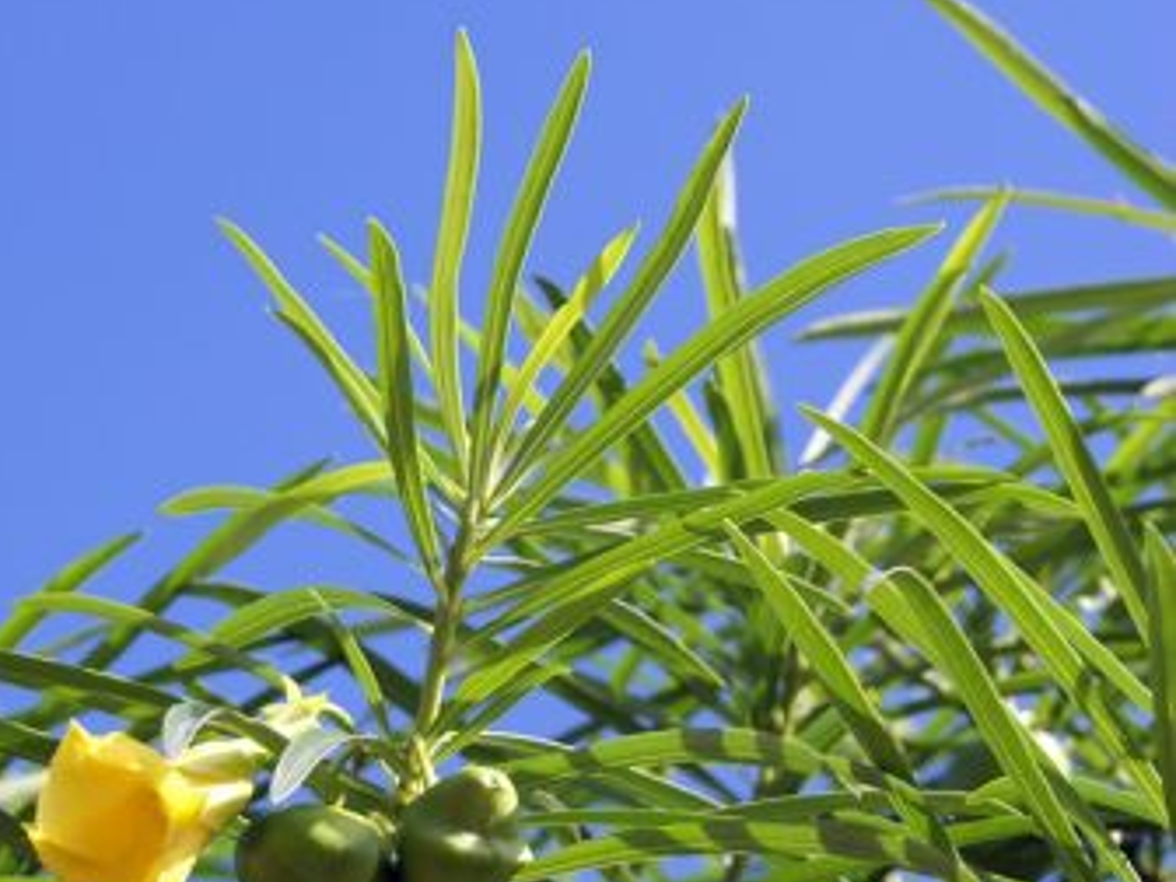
Estimate depth: the green unripe fruit cluster seen at (379, 869). Report lengths in cm. Round it. Number only. -> 110
How much distance separates the camera from the yellow flower seen at (127, 820) (cm)? Round it. Number only. -> 112
i need the depth for the point at (481, 820)
Report lengths in cm. Round it. Number only. -> 110
Please tell me the depth of the point at (463, 540) as seen from the camera. Report lengths in cm. Round it. Number only. -> 121
In three-dimensional space, how far apart are the green unripe fruit cluster seen at (379, 869) and the yellow flower seen at (127, 820) (cm)? Round it. Number only. -> 6
Can you estimate how far the point at (481, 820) is from the point at (463, 540) (cm)? Round it. Number only. -> 12
